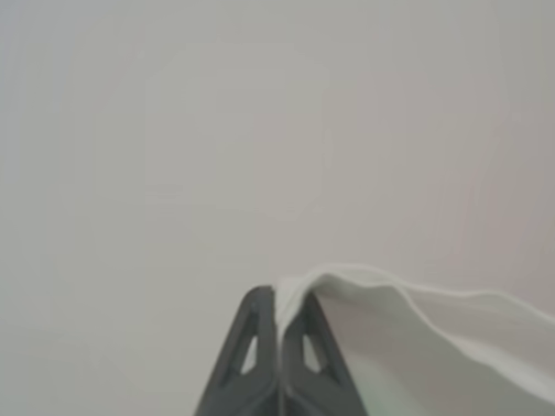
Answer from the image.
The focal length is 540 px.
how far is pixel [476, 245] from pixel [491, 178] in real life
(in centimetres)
approx. 4.9 cm
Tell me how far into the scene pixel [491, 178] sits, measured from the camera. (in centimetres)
approx. 37.8 cm
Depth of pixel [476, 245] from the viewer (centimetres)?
approx. 37.4 cm
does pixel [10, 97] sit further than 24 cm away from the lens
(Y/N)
Y
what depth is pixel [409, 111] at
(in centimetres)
approx. 38.6 cm
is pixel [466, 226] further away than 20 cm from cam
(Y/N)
Y
